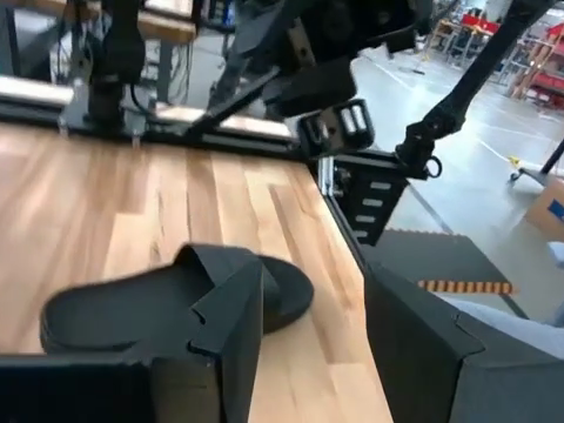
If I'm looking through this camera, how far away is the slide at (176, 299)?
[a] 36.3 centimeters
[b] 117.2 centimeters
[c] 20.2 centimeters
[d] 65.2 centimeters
a
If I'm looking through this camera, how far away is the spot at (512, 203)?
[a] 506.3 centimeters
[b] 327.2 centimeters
b
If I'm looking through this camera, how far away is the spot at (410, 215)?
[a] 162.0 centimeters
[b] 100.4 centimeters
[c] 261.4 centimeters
c
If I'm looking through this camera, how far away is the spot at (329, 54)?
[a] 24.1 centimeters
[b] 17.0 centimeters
a
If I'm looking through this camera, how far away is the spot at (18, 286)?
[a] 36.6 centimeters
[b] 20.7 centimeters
a
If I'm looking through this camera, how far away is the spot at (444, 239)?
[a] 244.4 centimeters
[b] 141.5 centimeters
a
